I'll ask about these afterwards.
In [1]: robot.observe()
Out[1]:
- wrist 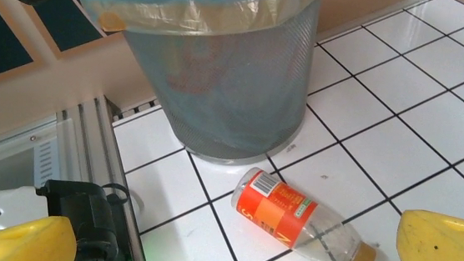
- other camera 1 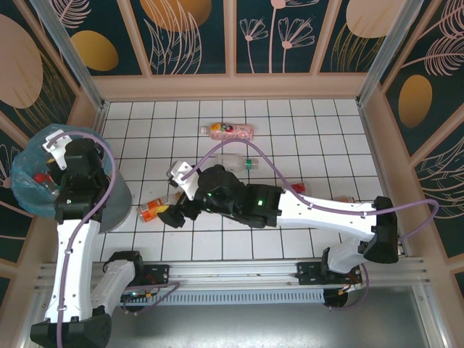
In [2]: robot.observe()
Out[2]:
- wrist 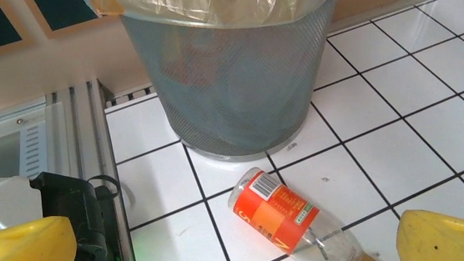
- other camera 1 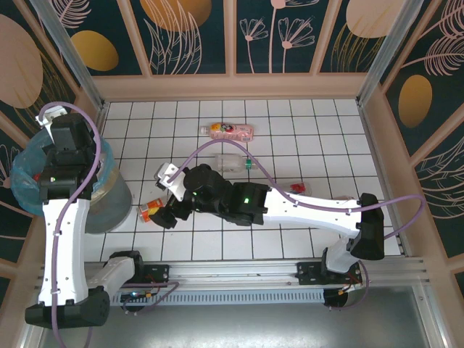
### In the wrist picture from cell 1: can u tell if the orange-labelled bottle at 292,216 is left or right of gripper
Right.

